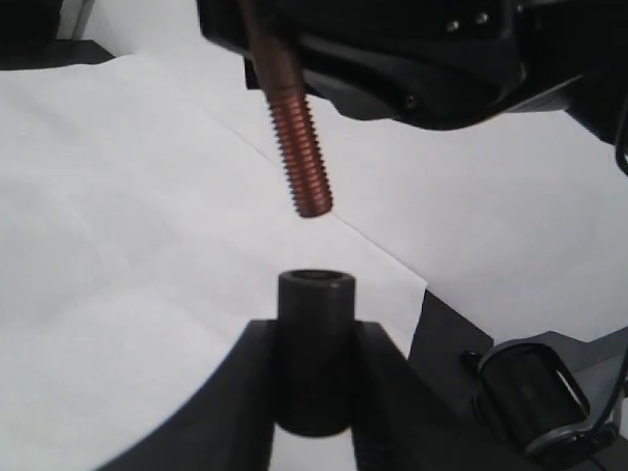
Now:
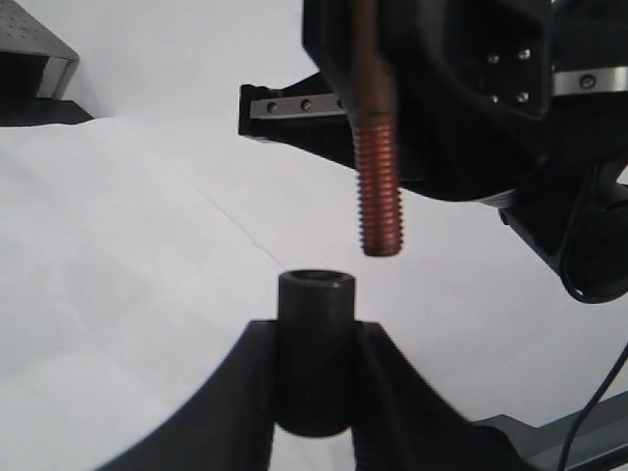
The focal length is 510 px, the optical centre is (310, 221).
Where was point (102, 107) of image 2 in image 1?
[122, 44]
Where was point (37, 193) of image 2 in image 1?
[66, 135]
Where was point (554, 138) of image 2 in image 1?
moved
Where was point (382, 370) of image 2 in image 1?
on the gripper
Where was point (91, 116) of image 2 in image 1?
[112, 55]
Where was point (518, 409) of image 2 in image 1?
[565, 328]
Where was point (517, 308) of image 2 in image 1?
[564, 227]
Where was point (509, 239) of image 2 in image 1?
[555, 154]
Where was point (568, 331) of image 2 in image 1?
[619, 247]
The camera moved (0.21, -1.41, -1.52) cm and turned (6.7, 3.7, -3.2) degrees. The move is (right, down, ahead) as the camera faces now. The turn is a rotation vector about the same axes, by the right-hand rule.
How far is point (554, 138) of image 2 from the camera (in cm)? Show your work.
Same point in image 1: it moved, so can't triangulate
Depth by eye ≈ 13.9 cm
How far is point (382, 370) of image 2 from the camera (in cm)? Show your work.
Same point in image 1: it moves with the camera, so can't triangulate
Depth by eye ≈ 9.1 cm
